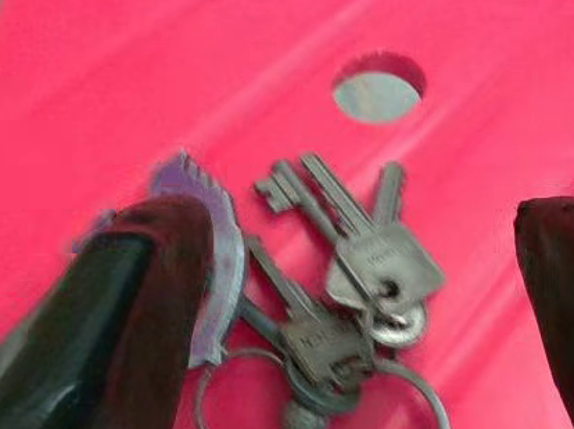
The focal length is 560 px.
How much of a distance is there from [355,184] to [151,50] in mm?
85

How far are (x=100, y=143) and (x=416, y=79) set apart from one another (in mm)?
104

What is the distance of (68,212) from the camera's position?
16.3 centimetres

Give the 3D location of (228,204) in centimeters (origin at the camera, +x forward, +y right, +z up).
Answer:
(15.2, -1.6, 0.3)

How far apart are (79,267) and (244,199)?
9.7 centimetres

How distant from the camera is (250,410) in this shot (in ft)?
0.432

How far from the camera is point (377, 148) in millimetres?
171

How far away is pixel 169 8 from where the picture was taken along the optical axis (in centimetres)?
20.4

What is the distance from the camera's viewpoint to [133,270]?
6.8cm

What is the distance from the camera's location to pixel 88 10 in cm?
20.5

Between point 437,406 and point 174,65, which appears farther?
point 174,65

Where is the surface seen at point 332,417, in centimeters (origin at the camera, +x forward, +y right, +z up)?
(12.7, 1.0, -4.7)

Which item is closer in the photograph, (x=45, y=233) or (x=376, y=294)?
(x=376, y=294)

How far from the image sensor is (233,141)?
0.568ft

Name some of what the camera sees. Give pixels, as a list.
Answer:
- purple tag (219, 262)

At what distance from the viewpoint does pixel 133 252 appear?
7.0 cm

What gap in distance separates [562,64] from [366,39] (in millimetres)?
68

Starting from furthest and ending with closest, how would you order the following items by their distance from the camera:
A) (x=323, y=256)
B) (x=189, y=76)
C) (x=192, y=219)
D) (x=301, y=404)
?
(x=189, y=76) → (x=323, y=256) → (x=301, y=404) → (x=192, y=219)
